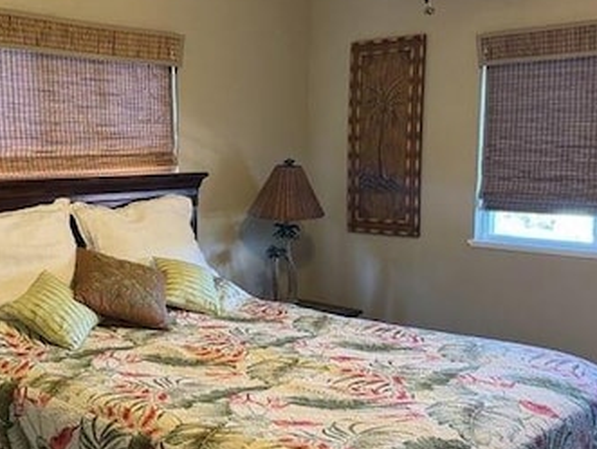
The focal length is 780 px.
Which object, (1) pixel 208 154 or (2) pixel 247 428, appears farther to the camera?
(1) pixel 208 154

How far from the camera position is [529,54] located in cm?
372

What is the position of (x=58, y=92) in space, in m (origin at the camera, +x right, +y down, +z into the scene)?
(-1.04, -0.57, 3.32)

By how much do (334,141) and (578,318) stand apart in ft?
5.26

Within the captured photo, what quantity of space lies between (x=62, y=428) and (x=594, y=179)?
2596 millimetres

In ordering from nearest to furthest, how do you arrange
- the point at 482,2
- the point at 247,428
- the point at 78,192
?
the point at 247,428 → the point at 78,192 → the point at 482,2

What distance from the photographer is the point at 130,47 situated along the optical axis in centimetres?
354

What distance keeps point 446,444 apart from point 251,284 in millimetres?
2540

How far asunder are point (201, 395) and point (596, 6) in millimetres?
2544

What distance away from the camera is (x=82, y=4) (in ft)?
11.1

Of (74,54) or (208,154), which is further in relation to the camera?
(208,154)

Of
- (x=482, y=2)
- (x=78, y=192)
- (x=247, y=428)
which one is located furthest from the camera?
(x=482, y=2)

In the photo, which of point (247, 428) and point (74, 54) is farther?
point (74, 54)

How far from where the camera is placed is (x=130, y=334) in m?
2.78

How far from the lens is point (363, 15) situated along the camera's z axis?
4.31 meters

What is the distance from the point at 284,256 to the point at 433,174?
35.7 inches

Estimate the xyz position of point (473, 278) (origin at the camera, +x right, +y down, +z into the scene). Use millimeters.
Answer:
(864, 271, 4017)

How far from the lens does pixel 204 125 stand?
4008 mm

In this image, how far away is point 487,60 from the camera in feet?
12.6

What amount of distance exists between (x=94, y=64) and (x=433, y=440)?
7.69 ft

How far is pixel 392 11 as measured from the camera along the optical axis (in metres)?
4.19

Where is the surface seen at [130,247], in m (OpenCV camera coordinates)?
(-0.69, 0.10, 3.17)

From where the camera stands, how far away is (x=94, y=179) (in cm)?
334
